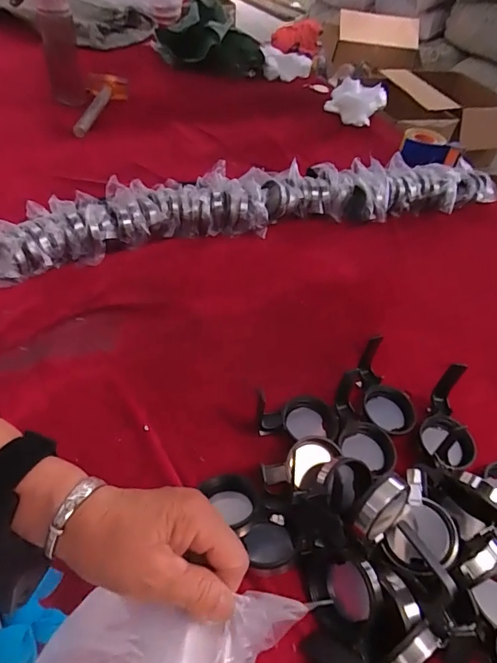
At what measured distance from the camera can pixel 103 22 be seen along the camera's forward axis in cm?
156.8

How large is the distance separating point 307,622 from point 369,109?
123.2 cm

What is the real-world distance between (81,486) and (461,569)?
352 mm

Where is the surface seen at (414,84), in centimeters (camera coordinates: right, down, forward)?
(87.5, -130.0, 224.9)

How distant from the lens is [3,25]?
4.486ft

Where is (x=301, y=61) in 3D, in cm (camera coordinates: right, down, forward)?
(18.2, -93.2, 147.7)

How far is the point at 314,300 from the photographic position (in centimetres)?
69.9

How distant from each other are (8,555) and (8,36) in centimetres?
162.8

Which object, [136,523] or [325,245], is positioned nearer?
[136,523]

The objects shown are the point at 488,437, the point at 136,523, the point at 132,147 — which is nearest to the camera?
the point at 136,523

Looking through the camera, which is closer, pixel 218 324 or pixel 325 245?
pixel 218 324

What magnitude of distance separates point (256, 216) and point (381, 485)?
551 mm

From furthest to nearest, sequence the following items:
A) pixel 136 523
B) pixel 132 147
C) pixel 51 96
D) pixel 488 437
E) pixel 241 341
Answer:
pixel 51 96, pixel 132 147, pixel 241 341, pixel 488 437, pixel 136 523

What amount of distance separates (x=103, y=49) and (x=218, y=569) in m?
1.756

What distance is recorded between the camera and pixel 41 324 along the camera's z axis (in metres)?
0.622

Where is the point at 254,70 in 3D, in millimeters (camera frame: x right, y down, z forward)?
(21, -860, 1406)

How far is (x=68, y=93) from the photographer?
1.151 m

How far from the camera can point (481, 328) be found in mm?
732

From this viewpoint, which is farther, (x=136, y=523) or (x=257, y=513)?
(x=257, y=513)

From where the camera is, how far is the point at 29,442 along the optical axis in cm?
26.5

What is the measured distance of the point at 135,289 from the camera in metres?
0.689

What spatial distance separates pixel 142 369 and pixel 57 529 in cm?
38.5

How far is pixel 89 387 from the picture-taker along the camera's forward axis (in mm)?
584
